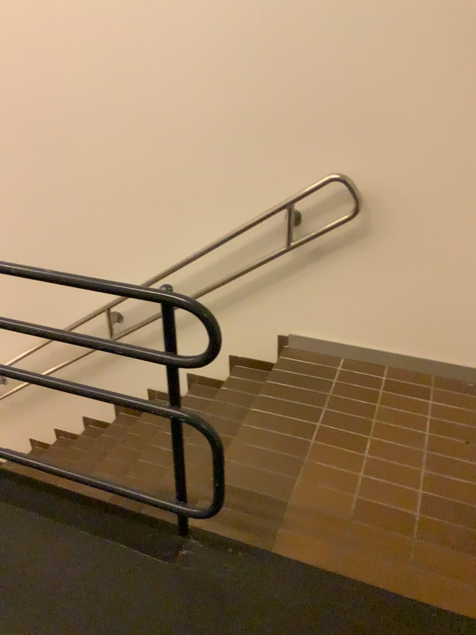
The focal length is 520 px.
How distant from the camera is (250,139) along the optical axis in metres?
2.24

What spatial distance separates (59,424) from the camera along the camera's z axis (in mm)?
3701

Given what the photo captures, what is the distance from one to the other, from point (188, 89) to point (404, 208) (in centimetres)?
104

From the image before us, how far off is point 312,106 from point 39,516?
1.81 m

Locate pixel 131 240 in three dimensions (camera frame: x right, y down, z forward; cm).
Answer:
(-55, -36, 273)

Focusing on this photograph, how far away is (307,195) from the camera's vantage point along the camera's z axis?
89.2 inches

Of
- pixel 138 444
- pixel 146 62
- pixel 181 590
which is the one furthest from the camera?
pixel 138 444

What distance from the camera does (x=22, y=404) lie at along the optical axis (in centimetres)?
386

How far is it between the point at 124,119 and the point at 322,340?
4.61 feet

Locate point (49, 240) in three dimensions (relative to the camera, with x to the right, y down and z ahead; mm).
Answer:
(-1046, -390, 2928)

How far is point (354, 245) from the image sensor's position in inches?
90.4

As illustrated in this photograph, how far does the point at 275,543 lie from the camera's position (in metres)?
1.67

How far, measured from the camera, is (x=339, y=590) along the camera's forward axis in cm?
154

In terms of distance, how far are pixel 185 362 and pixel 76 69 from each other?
5.67 ft

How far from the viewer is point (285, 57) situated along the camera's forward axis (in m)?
2.04

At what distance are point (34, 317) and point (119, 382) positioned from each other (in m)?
0.65

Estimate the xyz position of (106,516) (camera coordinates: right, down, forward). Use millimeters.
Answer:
(-438, 690, 1763)

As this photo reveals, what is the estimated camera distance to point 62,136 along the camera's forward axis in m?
2.58

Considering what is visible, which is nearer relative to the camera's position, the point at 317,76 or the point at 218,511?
the point at 218,511

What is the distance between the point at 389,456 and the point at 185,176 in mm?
1498

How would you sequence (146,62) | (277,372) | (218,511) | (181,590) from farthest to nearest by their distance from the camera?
1. (277,372)
2. (146,62)
3. (218,511)
4. (181,590)

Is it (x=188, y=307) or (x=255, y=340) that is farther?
(x=255, y=340)

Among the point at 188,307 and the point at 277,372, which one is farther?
the point at 277,372
